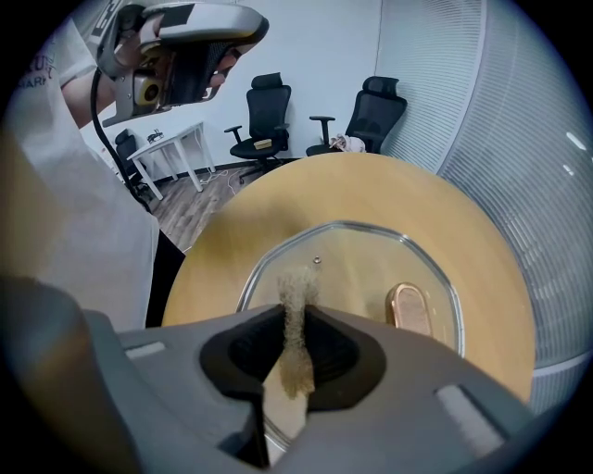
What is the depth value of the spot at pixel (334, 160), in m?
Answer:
0.38 m
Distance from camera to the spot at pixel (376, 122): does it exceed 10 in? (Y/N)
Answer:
Y
